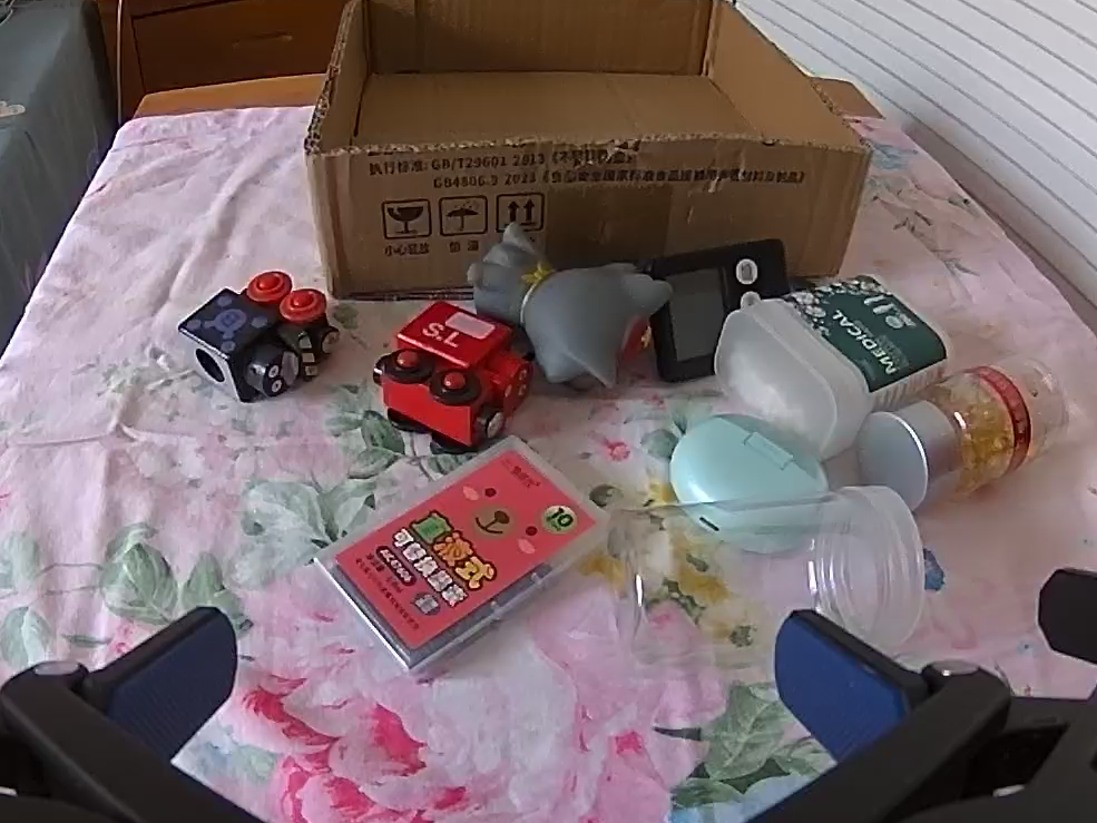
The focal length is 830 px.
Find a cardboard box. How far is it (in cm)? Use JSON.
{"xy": [446, 156], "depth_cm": 32.2}
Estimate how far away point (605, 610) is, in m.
0.26
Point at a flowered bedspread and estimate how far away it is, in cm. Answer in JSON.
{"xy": [117, 493], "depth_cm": 29.1}
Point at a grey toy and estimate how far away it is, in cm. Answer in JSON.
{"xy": [581, 322], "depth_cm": 31.2}
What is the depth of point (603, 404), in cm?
32.7
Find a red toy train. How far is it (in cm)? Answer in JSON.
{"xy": [451, 378], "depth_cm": 29.4}
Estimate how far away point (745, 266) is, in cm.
33.8
